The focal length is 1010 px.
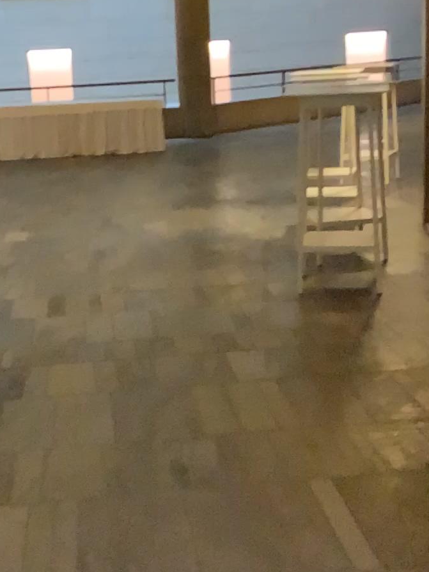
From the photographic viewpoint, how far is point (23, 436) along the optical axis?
398 cm

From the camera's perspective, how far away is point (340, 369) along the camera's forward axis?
4623mm

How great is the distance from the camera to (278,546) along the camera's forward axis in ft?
10.2

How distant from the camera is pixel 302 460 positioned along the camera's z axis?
369cm

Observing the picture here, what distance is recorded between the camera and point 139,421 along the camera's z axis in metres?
4.11
